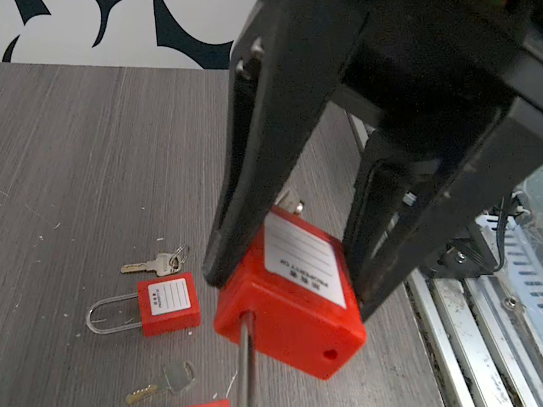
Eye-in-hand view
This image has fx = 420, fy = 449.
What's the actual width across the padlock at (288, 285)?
Close to 0.039 m.
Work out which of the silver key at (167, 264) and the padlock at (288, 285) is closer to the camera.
Should be the padlock.
